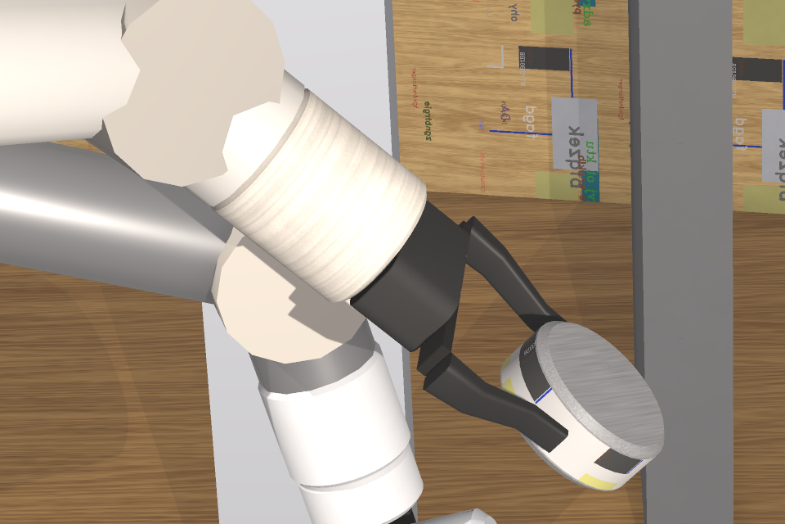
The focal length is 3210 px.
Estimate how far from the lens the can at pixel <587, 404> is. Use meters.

roughly 1.55 m

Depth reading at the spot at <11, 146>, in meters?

roughly 1.70 m

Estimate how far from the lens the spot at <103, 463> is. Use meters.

roughly 3.83 m

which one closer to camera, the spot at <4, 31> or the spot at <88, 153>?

the spot at <4, 31>

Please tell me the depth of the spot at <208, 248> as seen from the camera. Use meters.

roughly 1.73 m

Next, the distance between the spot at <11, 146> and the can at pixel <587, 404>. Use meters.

roughly 0.35 m

